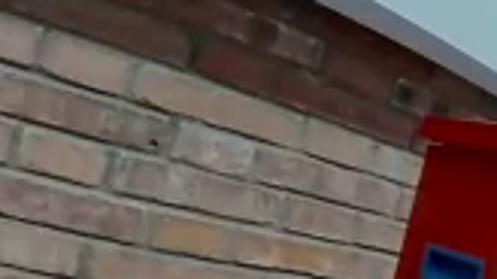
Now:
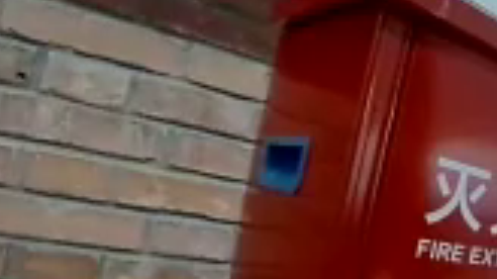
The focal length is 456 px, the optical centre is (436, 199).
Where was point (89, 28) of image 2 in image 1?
[218, 102]
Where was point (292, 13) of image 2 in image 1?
[451, 140]
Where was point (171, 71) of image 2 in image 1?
[290, 143]
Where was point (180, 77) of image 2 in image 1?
[297, 149]
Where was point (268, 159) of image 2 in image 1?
[431, 262]
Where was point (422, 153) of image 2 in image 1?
out of view
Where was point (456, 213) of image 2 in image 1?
out of view
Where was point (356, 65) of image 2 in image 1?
out of view
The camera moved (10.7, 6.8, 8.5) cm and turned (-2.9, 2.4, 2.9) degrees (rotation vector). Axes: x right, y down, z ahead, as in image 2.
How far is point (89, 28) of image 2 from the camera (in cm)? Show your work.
In image 1: (218, 102)
Lens distortion: too large to triangulate
Depth by eye ~ 46.7 cm
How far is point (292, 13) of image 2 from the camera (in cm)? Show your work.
In image 1: (451, 140)
Lens distortion: too large to triangulate
Depth by eye ~ 33.0 cm
